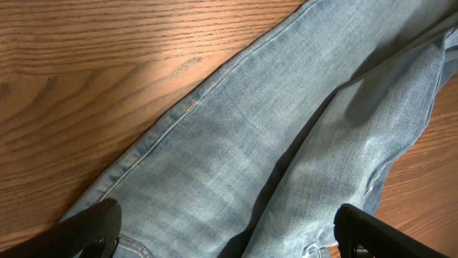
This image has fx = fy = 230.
Is the denim found on the right side of the jaws from the camera's view?
(a) Yes
(b) No
Answer: (a)
Tell me whether the jaws would still fall short of the denim once pushed 0.09 m along their axis.
(a) No
(b) Yes
Answer: (b)
